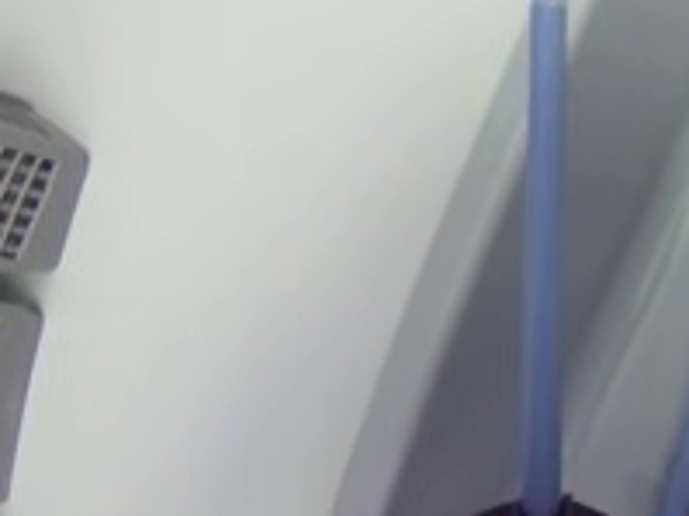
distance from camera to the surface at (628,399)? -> The camera is 14.8 centimeters from the surface at (628,399).
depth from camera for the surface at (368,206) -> It's about 19.9 centimeters away.
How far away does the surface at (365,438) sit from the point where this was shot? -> It's roughly 12.9 centimeters from the lens.
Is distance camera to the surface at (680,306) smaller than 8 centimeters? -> No
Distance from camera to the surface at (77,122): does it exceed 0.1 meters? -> Yes
